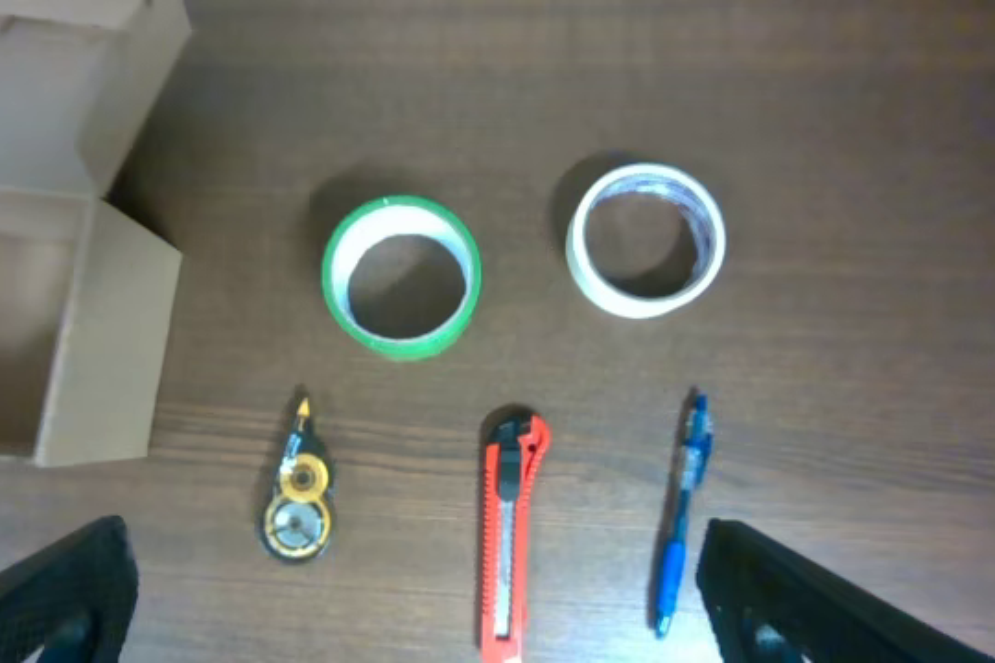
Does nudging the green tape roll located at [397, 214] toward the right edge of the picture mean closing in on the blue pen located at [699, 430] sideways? yes
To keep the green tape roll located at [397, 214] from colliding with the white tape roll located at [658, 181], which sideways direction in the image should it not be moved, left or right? right
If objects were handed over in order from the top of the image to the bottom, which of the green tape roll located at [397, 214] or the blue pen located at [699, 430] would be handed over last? the blue pen
